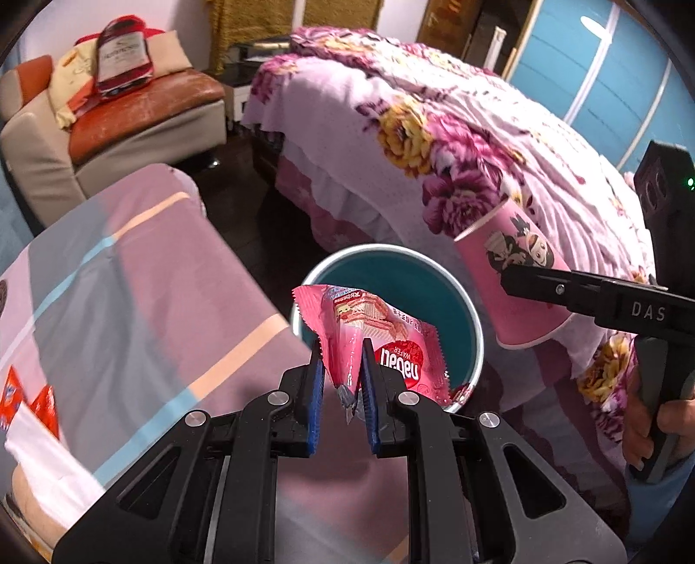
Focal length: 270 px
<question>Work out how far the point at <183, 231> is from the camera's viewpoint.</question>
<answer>24.5 centimetres</answer>
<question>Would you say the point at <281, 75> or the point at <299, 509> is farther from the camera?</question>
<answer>The point at <281, 75></answer>
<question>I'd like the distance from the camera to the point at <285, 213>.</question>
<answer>99.6 centimetres</answer>
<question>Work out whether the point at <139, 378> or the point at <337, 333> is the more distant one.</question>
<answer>The point at <139, 378></answer>
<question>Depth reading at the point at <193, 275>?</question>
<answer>22.2 centimetres</answer>
